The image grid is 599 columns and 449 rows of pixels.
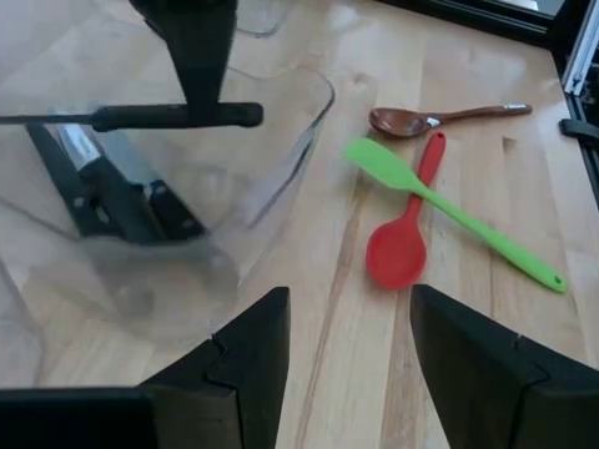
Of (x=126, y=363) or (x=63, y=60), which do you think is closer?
(x=126, y=363)

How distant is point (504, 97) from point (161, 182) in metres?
0.393

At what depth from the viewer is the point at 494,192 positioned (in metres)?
0.355

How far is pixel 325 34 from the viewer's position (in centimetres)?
48.8

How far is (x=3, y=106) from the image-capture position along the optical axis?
33.4cm

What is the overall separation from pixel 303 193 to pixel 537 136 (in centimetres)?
27.7

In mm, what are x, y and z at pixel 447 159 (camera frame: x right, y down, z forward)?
(139, -61, 375)

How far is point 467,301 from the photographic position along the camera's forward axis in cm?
27.6

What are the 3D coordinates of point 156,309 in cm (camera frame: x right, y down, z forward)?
(-8.5, 5.1, 24.3)

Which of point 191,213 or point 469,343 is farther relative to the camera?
point 191,213

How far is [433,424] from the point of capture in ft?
0.722

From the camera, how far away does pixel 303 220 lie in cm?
30.3

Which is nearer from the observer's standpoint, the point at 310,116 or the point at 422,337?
the point at 422,337

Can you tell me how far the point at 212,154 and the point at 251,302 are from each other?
0.457 feet

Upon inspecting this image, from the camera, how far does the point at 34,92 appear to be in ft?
1.146

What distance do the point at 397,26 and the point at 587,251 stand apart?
1.202 feet

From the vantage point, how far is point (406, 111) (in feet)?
1.276
